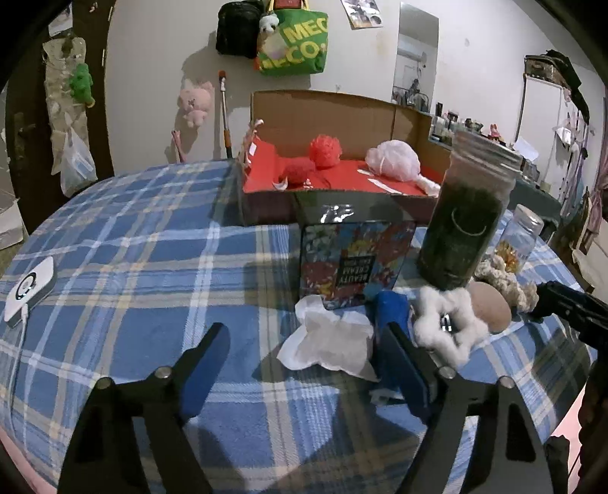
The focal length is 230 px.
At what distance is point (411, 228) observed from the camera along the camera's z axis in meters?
0.12

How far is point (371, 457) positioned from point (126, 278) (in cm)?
21.0

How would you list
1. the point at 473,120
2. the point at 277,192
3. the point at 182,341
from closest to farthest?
the point at 182,341 < the point at 277,192 < the point at 473,120

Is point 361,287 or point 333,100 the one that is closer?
point 361,287

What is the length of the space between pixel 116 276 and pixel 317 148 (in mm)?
321

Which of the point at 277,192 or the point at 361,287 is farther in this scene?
the point at 277,192

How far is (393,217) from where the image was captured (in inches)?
4.75

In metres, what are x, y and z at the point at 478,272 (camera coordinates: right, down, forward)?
(0.172, 0.008, 0.185)

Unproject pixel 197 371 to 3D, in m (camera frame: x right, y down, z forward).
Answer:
(-0.039, 0.039, 0.073)

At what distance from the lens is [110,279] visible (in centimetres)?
15.0

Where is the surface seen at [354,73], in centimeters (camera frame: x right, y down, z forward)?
(27.7, -104.9, 94.9)

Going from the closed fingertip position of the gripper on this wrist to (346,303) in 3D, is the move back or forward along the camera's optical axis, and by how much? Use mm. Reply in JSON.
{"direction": "forward", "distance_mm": 21}

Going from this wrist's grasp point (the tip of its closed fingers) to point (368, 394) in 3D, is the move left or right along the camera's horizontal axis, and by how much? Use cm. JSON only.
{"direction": "right", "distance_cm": 3.4}

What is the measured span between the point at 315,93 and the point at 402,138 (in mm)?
207

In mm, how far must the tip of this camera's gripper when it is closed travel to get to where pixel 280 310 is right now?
23

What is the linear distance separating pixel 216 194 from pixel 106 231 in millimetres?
152

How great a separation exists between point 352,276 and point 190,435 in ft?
0.41

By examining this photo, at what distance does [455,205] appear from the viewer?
138 millimetres

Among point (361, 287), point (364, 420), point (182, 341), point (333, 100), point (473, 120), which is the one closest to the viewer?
point (364, 420)

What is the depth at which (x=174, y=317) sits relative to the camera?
133 mm

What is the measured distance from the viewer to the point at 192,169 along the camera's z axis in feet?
1.20

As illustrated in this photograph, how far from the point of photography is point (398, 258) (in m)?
0.14

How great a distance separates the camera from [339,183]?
318 mm

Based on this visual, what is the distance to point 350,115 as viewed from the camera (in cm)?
38.0

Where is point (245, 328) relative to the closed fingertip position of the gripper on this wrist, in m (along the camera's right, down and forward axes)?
(-0.035, 0.005, 0.004)

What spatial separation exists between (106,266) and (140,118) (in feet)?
4.53
